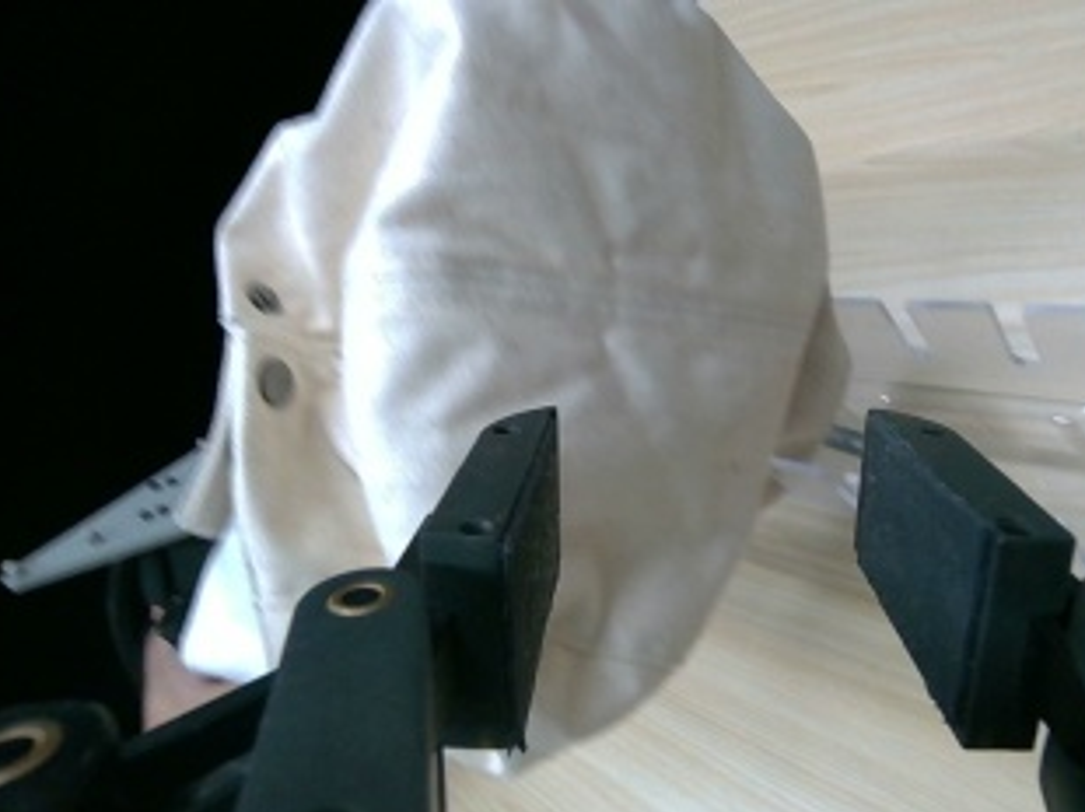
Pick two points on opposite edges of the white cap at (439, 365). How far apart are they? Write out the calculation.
True size ≈ 18.8 cm
Endpoints: (226, 329), (823, 430)
Apparent size = sqrt((823 - 226)^2 + (430 - 329)^2) = 605 px
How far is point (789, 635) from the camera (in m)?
0.312
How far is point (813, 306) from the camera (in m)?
0.225
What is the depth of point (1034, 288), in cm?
30.3
